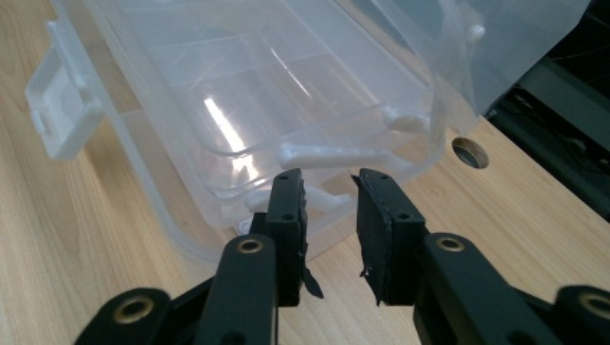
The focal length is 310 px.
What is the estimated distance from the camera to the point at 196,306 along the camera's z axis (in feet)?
0.213

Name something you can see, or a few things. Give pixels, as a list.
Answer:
- tub (238, 130)

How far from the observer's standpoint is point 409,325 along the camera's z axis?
23.5 centimetres

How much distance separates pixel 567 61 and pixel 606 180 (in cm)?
65.3

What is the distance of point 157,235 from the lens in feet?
0.743

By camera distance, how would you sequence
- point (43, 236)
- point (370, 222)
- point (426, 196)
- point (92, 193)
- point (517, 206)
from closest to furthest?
point (370, 222), point (43, 236), point (92, 193), point (426, 196), point (517, 206)

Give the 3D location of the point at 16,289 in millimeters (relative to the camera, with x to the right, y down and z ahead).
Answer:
(-173, 70, 187)

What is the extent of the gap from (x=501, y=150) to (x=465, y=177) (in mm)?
94

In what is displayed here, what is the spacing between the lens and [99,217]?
0.223 m

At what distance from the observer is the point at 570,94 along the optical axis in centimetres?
131.4

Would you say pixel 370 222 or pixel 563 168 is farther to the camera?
pixel 563 168

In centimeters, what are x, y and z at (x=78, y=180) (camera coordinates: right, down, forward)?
(-17.1, 0.6, 23.5)

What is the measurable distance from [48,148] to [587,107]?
1745 millimetres

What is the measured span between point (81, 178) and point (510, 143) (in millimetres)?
480

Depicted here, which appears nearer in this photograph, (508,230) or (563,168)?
(508,230)

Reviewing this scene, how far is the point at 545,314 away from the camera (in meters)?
0.059

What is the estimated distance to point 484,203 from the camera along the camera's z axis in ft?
1.090

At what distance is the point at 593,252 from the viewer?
33.2 cm
